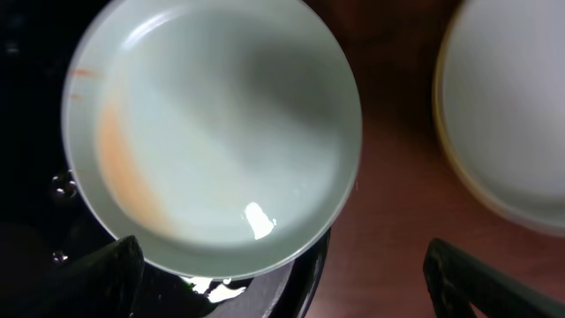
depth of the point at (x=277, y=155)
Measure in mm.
Approx. 202 mm.
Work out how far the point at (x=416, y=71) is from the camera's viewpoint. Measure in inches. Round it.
Approx. 8 in.
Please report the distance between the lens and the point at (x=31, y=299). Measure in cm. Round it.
Approx. 6 cm.
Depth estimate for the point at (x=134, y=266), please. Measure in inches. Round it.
Approx. 4 in.
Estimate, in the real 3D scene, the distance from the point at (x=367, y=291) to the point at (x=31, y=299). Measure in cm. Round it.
Approx. 21 cm.
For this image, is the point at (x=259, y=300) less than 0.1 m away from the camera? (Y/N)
N.
